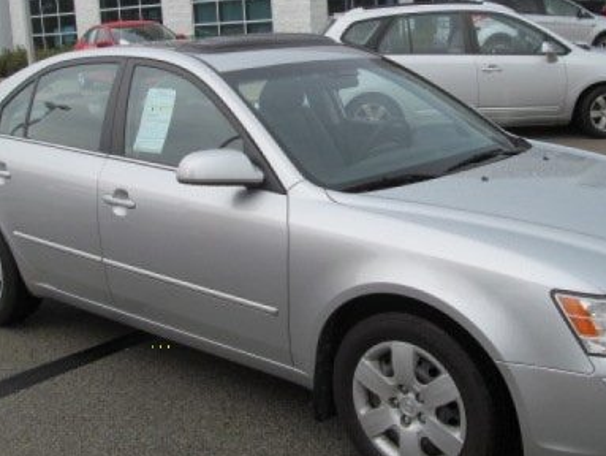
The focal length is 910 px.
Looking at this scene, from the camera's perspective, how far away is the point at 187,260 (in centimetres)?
377

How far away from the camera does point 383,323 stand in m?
3.13

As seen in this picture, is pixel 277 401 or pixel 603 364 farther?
pixel 277 401

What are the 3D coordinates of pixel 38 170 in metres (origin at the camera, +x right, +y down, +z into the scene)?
(-1.29, -0.28, 4.51)

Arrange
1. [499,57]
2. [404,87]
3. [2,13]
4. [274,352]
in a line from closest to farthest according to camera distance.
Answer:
[274,352], [404,87], [499,57], [2,13]

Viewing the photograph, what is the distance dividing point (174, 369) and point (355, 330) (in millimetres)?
1456

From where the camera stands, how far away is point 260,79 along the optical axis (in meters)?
3.93

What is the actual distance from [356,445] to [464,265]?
856mm

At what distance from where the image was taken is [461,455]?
9.98ft

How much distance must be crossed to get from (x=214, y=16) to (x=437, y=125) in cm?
2434

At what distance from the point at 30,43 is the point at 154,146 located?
18.9 m

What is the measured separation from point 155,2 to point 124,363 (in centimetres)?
2593

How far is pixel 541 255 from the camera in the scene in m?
2.88

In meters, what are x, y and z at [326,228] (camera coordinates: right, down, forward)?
(0.09, 0.00, 3.29)

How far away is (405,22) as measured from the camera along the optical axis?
10448mm

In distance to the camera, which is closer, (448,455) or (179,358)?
(448,455)

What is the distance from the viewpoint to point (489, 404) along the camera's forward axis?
293 centimetres

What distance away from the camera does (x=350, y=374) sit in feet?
10.8

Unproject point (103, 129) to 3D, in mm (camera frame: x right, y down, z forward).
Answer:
(-931, -464, 4300)

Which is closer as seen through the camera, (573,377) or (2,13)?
(573,377)

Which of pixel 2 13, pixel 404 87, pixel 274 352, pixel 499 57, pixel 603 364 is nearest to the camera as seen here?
pixel 603 364

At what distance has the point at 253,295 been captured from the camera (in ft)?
11.7

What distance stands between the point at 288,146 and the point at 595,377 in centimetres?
150
